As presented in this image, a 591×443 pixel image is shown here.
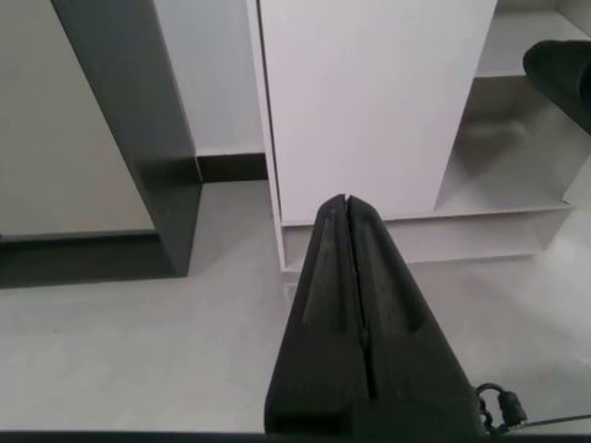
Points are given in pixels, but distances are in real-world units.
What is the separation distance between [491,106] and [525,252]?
0.293m

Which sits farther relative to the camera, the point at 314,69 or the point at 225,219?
the point at 225,219

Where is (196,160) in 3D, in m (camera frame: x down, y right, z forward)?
(-0.131, -0.212, 0.882)

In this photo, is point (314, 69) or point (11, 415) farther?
point (11, 415)

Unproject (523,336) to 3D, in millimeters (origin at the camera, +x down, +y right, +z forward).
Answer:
(194, 386, 658)

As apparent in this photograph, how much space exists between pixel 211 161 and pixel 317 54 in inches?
19.09

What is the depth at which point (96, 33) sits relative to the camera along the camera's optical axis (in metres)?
0.475

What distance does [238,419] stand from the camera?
58.8 cm

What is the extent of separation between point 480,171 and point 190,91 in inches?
21.78

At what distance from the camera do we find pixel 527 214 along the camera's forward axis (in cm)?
75.5

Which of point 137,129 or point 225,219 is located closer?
point 137,129

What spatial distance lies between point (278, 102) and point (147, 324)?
0.451m

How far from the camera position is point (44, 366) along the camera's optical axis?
2.183ft

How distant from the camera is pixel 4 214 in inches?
24.50

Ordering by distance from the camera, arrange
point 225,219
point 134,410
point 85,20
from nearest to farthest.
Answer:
point 85,20 < point 134,410 < point 225,219

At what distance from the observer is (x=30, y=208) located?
61.6 centimetres

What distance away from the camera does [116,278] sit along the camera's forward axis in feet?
2.473

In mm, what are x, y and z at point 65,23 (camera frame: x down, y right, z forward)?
(-201, -233, 423)

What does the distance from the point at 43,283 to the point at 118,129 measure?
406mm

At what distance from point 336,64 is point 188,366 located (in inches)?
19.79

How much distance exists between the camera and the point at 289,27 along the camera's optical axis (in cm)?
42.8

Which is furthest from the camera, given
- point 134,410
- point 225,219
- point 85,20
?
point 225,219

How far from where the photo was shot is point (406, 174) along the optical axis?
23.07 inches
